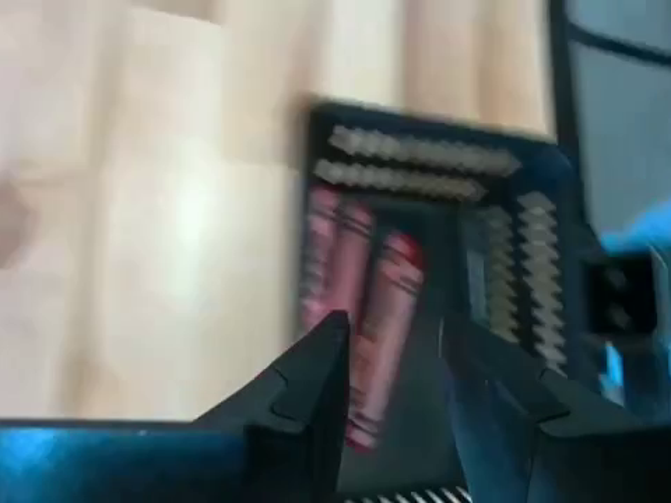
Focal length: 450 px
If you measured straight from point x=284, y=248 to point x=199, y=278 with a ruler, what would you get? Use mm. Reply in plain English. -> Measured in 3D, the distance from point x=284, y=248 to point x=199, y=278 is 37 millimetres.
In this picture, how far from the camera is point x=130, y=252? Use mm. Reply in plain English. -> Relative to the camera, point x=130, y=252 sits at a depth of 179 millimetres.
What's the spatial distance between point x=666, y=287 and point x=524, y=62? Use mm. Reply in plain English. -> Going straight from point x=666, y=287 to point x=524, y=62 covers 146 millimetres.
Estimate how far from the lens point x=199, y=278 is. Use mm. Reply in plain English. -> The depth of point x=199, y=278 is 185 millimetres.
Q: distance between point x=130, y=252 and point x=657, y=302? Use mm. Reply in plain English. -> The straight-line distance between point x=130, y=252 and point x=657, y=302 is 218 millimetres.
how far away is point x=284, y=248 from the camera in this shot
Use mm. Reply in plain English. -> In camera coordinates, point x=284, y=248 has a depth of 196 millimetres.
